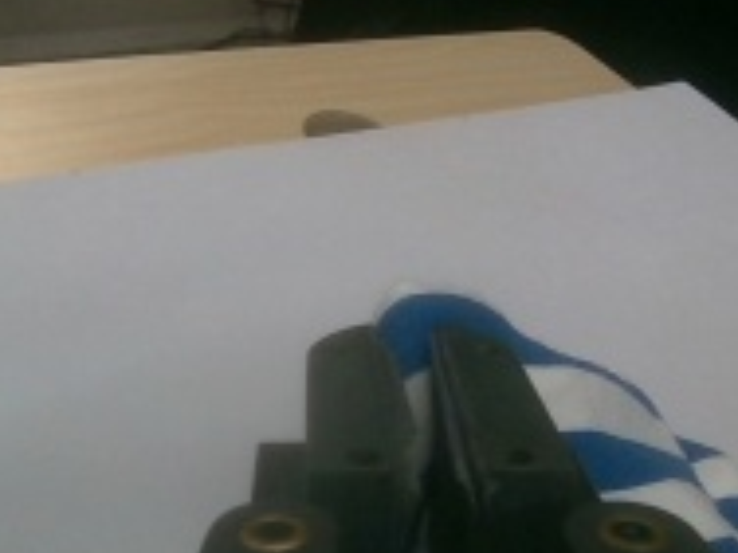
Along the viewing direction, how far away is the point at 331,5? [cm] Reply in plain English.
The point at 331,5 has a depth from the camera of 134.4 centimeters.
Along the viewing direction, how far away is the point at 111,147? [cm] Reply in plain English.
The point at 111,147 has a depth from the camera of 35.3 centimeters.
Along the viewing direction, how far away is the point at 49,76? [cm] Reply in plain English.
The point at 49,76 has a depth from the camera of 37.6 centimeters.
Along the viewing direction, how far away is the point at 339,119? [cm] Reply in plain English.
The point at 339,119 has a depth from the camera of 42.5 centimeters.
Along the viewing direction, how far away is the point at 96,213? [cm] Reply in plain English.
The point at 96,213 has a depth from the camera of 28.6 centimeters.
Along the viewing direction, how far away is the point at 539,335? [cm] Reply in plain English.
The point at 539,335 has a depth from the camera of 31.2 centimeters.
